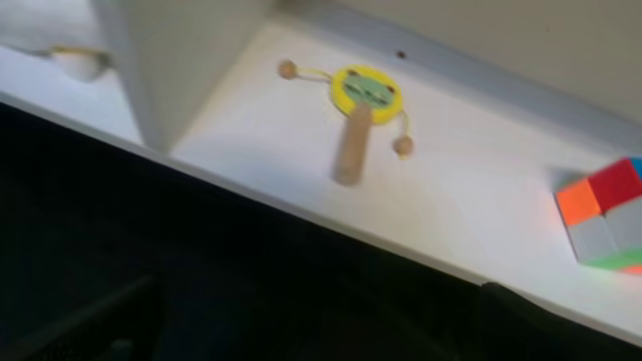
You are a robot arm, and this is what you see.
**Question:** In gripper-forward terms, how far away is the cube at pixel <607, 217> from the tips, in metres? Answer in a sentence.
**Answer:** Moving straight along its axis, the tool tip reaches the level of the cube at pixel <607, 217> after 0.09 m.

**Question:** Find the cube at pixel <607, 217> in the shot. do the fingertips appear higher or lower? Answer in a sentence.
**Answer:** In the shot, the fingertips appear lower than the cube at pixel <607, 217>.

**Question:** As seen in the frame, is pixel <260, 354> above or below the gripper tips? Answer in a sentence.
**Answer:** In the frame, pixel <260, 354> is below the gripper tips.

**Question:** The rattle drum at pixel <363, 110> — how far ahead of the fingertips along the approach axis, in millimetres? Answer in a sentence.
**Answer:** Along where the gripper points, the separation between its tips and the rattle drum at pixel <363, 110> is 137 mm.

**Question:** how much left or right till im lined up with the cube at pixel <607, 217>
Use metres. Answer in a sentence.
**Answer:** To line the gripper up with the cube at pixel <607, 217>, it needs to move 0.16 m to the right.

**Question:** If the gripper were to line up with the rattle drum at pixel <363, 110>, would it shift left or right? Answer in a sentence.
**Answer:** Horizontally, the rattle drum at pixel <363, 110> is offset from the gripper to the right.

